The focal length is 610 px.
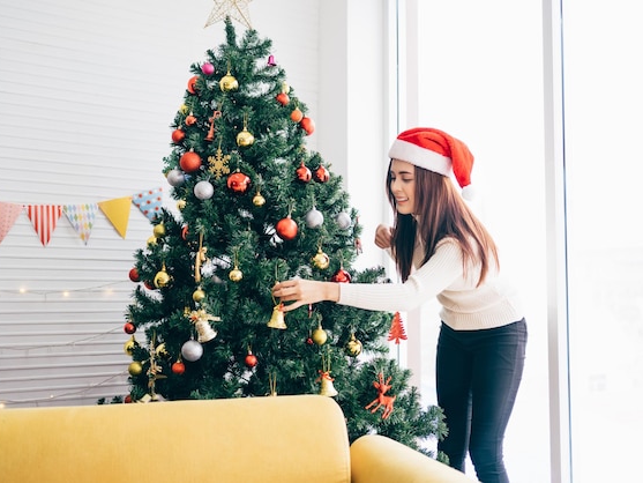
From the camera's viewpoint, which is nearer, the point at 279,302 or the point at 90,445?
the point at 90,445

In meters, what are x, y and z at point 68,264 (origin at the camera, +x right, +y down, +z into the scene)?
(-1.19, 0.11, 2.86)

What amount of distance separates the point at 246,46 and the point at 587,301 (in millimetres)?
1477

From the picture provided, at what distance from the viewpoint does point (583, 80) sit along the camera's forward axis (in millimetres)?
2209

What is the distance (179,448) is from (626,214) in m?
1.59

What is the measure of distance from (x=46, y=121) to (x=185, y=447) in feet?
6.83

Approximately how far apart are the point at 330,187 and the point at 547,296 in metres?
0.92

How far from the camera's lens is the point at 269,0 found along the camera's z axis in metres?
3.46

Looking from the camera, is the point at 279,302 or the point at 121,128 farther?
the point at 121,128

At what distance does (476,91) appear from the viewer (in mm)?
2775

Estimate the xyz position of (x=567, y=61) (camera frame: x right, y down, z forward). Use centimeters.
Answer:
(92, -67, 227)

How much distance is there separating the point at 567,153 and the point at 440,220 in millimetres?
601

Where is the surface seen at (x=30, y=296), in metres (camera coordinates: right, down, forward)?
(-1.33, 0.25, 2.78)

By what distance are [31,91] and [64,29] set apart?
13.7 inches

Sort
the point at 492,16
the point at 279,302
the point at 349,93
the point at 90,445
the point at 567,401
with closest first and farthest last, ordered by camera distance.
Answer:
the point at 90,445 < the point at 279,302 < the point at 567,401 < the point at 492,16 < the point at 349,93

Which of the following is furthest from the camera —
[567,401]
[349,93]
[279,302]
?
[349,93]

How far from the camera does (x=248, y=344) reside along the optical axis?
6.04ft

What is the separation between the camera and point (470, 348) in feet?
6.98

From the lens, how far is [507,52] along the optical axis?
259 centimetres

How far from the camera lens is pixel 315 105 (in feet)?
11.6

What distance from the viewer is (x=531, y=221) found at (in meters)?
2.43

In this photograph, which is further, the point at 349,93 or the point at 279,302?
the point at 349,93

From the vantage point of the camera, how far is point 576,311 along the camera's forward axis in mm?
2195
